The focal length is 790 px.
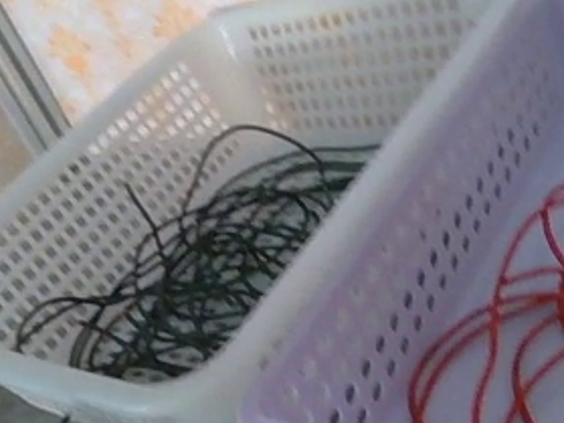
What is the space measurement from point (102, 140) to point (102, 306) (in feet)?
0.381

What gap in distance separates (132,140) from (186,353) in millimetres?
175

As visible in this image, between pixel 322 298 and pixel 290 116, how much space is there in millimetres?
314

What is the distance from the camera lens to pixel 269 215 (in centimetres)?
53.2

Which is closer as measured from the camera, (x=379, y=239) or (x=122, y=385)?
(x=122, y=385)

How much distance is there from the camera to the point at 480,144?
42.1cm

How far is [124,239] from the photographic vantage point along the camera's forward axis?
53.2 centimetres

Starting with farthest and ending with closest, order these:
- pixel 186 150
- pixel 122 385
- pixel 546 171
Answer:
1. pixel 186 150
2. pixel 546 171
3. pixel 122 385

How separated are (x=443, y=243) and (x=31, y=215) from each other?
25.4 cm

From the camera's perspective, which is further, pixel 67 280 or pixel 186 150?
pixel 186 150

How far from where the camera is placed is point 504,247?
427 mm

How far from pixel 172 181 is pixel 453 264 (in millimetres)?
232

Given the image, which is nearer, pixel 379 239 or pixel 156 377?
pixel 379 239

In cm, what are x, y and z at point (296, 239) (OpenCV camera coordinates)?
(0.8, 1.8, 49.2)

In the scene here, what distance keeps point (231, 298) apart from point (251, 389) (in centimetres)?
17.8

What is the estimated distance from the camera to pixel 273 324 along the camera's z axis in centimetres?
29.1

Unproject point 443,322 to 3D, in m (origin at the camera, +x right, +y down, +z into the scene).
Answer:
(0.079, 0.055, 0.397)

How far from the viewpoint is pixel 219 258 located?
50.8 cm

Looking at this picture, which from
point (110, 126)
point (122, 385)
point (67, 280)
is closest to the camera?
point (122, 385)

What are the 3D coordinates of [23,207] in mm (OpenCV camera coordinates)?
(-164, -3, 488)

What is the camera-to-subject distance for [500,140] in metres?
0.441

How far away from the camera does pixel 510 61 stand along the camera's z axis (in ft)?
1.445

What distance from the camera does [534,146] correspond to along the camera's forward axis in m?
0.475
